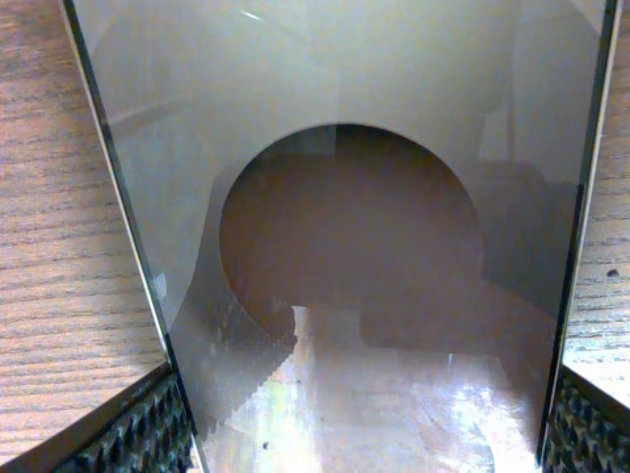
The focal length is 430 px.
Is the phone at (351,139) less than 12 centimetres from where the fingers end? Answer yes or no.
yes

